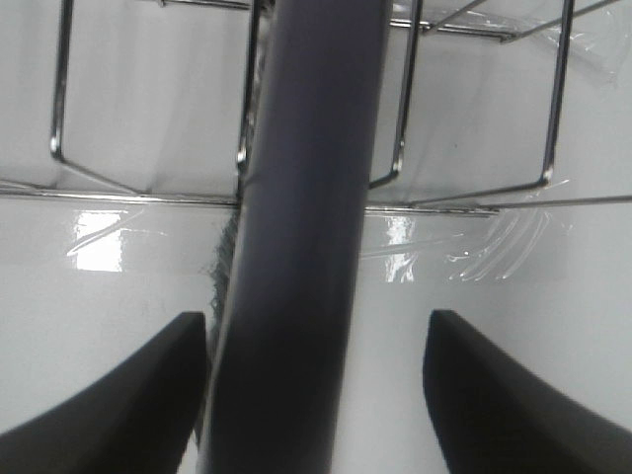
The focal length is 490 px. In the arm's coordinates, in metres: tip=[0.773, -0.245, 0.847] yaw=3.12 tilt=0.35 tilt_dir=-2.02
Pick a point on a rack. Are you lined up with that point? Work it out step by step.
Rack: pixel (405, 110)
Going straight down, the gripper lands at: (280, 284)
Error right in the image ≈ 0.050 m
Error up in the image ≈ 0.073 m
Image right, in the arm's axes = (cos(yaw), sin(yaw)) = (cos(3.12), sin(3.12)) = (-1.000, 0.022)
Image up, in the arm's axes = (-sin(yaw), cos(yaw)) = (-0.022, -1.000)
Move = error right × image right + error up × image up = 0.050 × (-1.000, 0.022) + 0.073 × (-0.022, -1.000) = (-0.052, -0.072) m
Goal = tip + move = (0.773, -0.245) + (-0.052, -0.072) = (0.721, -0.317) m
Length of the move = √((-0.052)² + (-0.072)²) = 0.089 m
Lined up (within 0.02 m)? 0.089 ≥ 0.02, so no
